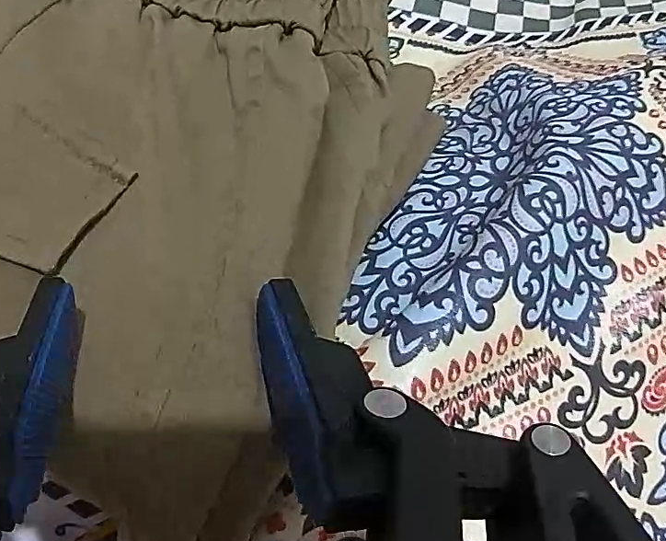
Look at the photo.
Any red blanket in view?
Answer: Nope
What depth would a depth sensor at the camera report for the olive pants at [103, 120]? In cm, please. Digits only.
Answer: 14.5
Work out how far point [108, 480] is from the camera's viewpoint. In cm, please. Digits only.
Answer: 11.4
